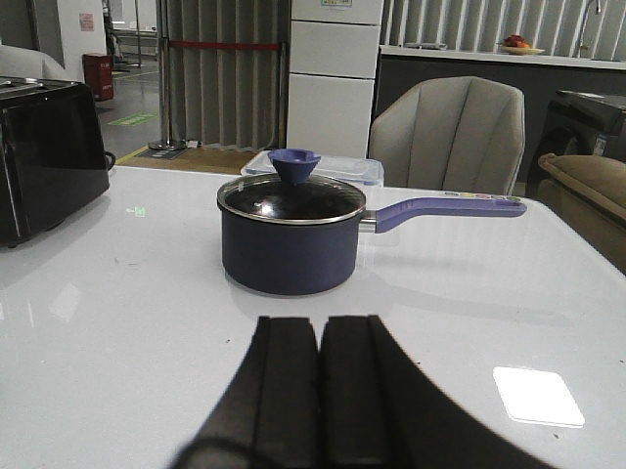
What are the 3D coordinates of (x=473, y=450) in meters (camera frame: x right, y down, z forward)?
(0.024, 0.034, 0.072)

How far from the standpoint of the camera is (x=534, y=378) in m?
0.423

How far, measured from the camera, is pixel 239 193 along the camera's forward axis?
1.821 feet

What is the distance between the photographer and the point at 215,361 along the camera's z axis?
0.419 metres

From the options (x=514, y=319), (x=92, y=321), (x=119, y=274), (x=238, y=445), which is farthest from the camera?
(x=119, y=274)

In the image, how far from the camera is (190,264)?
585 mm

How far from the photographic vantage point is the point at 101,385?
0.384 m

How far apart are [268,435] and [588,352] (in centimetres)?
48.5

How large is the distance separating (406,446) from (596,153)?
200.3 cm

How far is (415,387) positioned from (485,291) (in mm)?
514

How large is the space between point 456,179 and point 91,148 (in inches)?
46.27

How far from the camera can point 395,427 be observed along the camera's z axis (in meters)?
0.079

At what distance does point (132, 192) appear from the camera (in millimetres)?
805

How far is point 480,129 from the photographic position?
149.2cm

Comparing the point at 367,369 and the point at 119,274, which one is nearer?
the point at 367,369

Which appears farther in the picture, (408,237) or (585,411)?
(408,237)

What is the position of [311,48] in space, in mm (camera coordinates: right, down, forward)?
(11, -1166, 3224)
